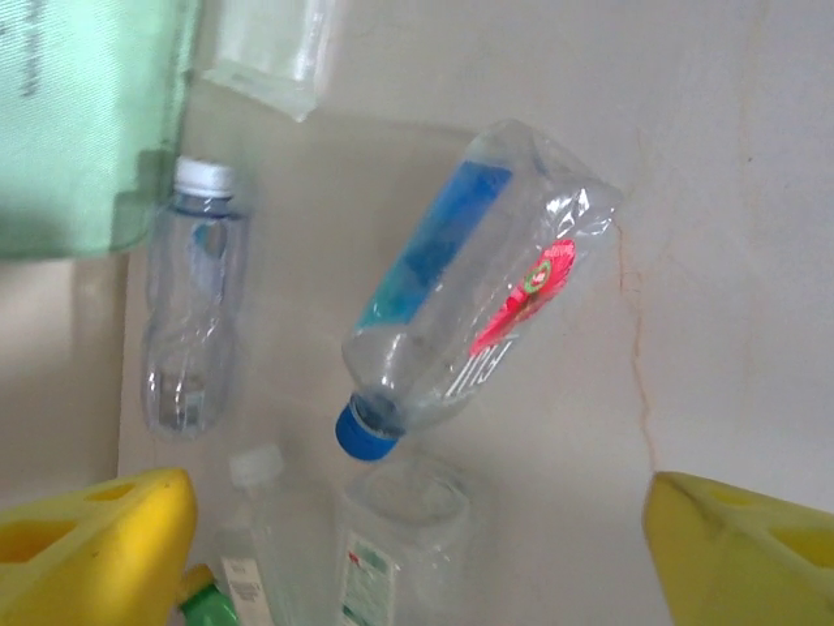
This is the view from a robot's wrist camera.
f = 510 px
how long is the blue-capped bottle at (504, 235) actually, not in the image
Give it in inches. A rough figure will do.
6 inches
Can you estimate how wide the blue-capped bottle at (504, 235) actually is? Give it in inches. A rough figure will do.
2 inches
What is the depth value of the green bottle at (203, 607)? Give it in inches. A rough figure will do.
14 inches
